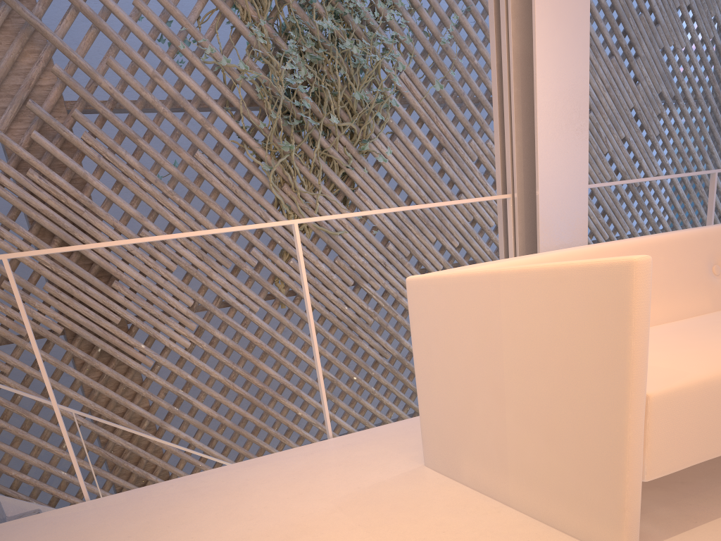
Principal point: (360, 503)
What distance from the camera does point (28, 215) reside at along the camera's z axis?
2.15 meters

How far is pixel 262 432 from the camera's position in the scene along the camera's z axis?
14.2 ft

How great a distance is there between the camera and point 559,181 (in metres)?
1.36

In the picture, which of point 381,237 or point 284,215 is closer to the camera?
point 284,215

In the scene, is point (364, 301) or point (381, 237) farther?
point (381, 237)

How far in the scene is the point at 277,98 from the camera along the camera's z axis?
240 centimetres

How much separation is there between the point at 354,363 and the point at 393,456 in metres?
3.40

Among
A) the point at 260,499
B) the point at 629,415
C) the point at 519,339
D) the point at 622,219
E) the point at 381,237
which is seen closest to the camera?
the point at 629,415

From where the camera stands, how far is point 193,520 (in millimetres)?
1039

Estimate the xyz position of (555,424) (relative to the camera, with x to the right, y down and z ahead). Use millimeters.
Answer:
(255, -103, 757)

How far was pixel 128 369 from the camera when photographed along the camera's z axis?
252 cm

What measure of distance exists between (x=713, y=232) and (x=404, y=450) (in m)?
0.72

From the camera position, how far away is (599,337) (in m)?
0.65

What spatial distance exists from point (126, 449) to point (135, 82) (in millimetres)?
1422

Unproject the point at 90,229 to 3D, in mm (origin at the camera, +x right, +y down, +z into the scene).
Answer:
(-1046, -1062, 2245)

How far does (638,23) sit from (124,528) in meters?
4.13

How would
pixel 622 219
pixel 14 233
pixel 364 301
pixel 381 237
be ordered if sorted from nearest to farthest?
pixel 364 301, pixel 14 233, pixel 622 219, pixel 381 237

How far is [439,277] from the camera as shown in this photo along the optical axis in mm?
913

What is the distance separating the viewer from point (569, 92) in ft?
4.27

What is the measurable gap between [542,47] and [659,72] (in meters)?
3.13

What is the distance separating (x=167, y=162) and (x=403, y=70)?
124cm

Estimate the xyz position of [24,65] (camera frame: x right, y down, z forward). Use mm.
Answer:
(-1211, -1579, 2091)

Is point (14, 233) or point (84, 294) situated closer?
point (84, 294)
